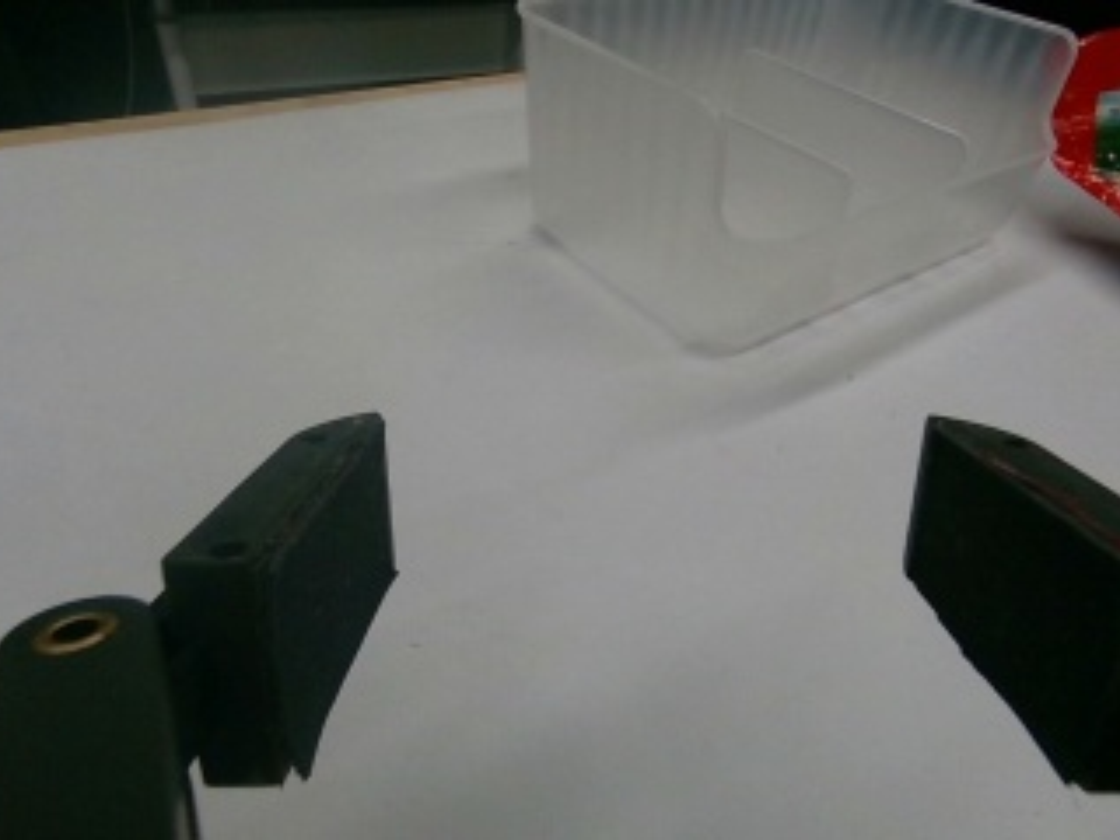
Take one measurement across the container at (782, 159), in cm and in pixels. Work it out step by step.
Physical span ≈ 22.9 cm
Opposite edges: (530, 176), (1030, 176)
Span in pixels = 1030 − 530 = 500 px
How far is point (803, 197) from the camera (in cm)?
28.5
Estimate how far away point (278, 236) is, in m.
0.324
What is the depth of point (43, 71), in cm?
137.0
